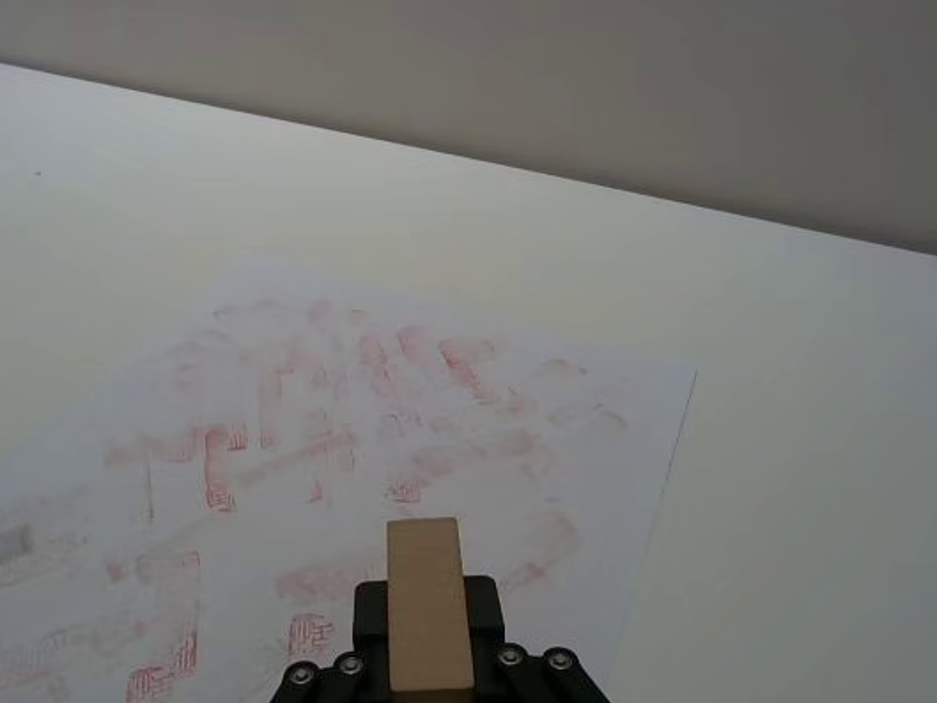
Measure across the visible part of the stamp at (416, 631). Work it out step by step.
Physical span ≈ 1.8 cm
Edge pixels: (386, 633), (468, 629)
Span in the image = √((468 − 386)² + (633 − 629)²) = 82 px
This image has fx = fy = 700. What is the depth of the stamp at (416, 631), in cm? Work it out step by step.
Distance from the camera = focal length × physical span ÷ span in the image = 700 × 1.8 ÷ 82 = 15.4 cm
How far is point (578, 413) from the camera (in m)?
0.26
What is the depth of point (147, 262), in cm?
33.9
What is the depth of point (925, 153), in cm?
32.3
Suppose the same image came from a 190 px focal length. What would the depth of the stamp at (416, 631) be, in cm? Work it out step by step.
Distance from the camera = focal length × physical span ÷ span in the image = 190 × 1.8 ÷ 82 = 4.2 cm
